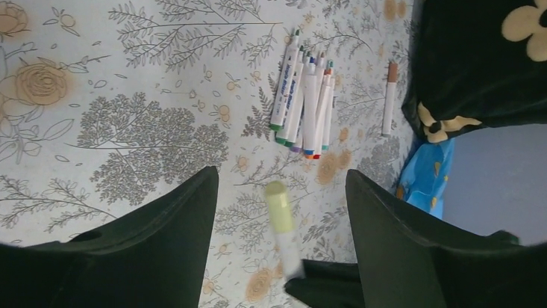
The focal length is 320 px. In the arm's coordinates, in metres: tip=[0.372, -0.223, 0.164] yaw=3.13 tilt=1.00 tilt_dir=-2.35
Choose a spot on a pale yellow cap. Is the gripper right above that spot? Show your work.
Pale yellow cap: at (276, 196)
Going straight down, the gripper lands at: (140, 126)
Error right in the image ≈ 0.008 m
Error up in the image ≈ -0.019 m
Image right, in the arm's axes = (cos(yaw), sin(yaw)) = (cos(3.13), sin(3.13)) = (-1.000, 0.012)
Image up, in the arm's axes = (-sin(yaw), cos(yaw)) = (-0.012, -1.000)
Move = error right × image right + error up × image up = 0.008 × (-1.000, 0.012) + (-0.019) × (-0.012, -1.000) = (-0.008, 0.019) m
Goal = tip + move = (0.372, -0.223) + (-0.008, 0.019) = (0.364, -0.204) m
Distance to move = √((-0.008)² + 0.019²) = 0.021 m
Lined up (within 0.02 m)? 0.021 ≥ 0.02, so no
